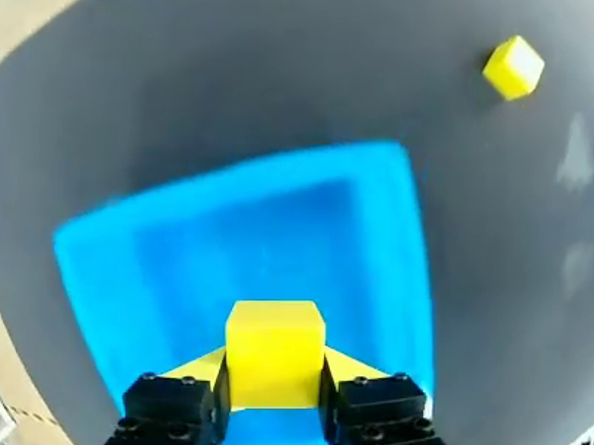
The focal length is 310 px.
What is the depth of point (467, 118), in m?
0.167
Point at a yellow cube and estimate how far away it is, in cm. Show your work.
Pixel: (275, 337)
Edges: (226, 354), (323, 354)
Span in the image = 323 - 226 = 97 px
True span: about 3.3 cm
Distance from the camera = focal length * true span / span in the image = 310 * 3.3 / 97 = 10.5 cm
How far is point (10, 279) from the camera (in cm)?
21.8
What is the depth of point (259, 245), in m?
0.190
